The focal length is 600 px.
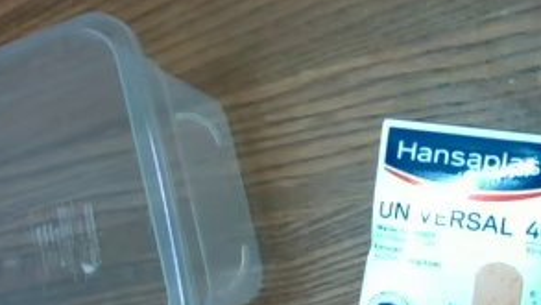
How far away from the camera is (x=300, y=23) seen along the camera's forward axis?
12.49 inches

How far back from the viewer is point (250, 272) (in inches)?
11.73

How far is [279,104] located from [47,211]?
0.150 meters

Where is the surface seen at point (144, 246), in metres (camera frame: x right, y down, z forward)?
(-0.066, 0.051, 0.334)

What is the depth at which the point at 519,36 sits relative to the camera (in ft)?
0.899

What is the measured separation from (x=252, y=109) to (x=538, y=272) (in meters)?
0.165

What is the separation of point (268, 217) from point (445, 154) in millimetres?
103

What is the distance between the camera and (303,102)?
0.311 meters

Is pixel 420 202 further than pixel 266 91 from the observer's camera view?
No

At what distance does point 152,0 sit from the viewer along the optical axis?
354mm

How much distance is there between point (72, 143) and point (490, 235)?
0.238 m

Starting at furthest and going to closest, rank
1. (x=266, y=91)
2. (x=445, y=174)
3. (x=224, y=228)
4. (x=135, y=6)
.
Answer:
(x=135, y=6) → (x=266, y=91) → (x=224, y=228) → (x=445, y=174)

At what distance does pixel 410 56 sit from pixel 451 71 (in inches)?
0.85

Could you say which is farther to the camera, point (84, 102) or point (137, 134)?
point (84, 102)

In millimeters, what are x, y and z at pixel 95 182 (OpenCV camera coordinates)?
(-96, 17, 351)

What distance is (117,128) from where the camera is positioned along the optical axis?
0.351 meters

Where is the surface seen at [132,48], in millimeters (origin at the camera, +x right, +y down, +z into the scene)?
(-50, -38, 233)

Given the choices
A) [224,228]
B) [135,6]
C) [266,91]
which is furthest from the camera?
[135,6]

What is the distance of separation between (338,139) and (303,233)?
51 millimetres

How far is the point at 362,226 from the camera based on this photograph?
0.290 meters

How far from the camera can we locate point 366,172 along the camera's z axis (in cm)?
29.3

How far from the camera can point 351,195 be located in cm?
29.4
